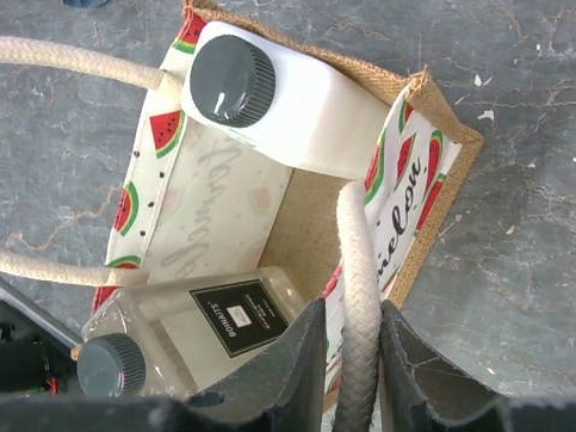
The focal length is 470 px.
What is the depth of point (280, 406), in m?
0.070
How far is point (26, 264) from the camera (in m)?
0.227
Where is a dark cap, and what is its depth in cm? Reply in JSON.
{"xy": [231, 82], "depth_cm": 18.7}
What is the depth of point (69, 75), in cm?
48.3
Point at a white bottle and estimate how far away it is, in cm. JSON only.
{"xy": [277, 99], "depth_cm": 19.5}
